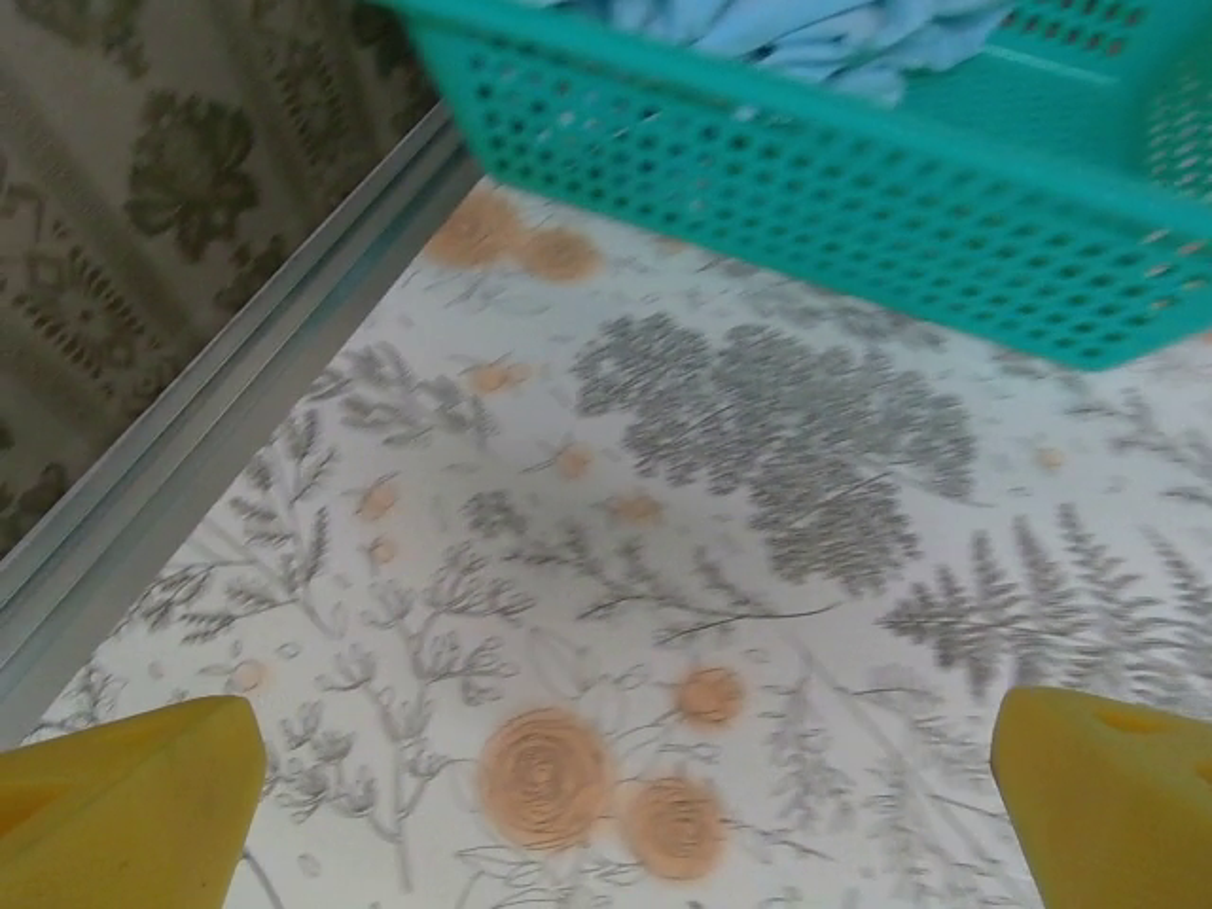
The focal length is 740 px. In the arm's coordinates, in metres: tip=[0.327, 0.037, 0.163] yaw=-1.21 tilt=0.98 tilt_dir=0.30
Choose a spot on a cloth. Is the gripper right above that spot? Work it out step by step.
Cloth: pixel (847, 46)
Going straight down, the gripper lands at: (582, 815)
Gap right in the picture ≈ 0.105 m
Gap up in the picture ≈ 0.284 m
Picture right, in the arm's axes = (cos(yaw), sin(yaw)) = (cos(-1.21), sin(-1.21)) = (0.353, -0.936)
Picture up, in the arm's axes = (-sin(yaw), cos(yaw)) = (0.936, 0.353)
Move = gap right · picture right + gap up · picture up = 0.105 · (0.353, -0.936) + 0.284 · (0.936, 0.353) = (0.303, 0.002) m
Goal = tip + move = (0.327, 0.037) + (0.303, 0.002) = (0.630, 0.039) m
Distance to move = √(0.303² + 0.002²) = 0.303 m
Lined up (within 0.02 m)? 0.303 ≥ 0.02, so no
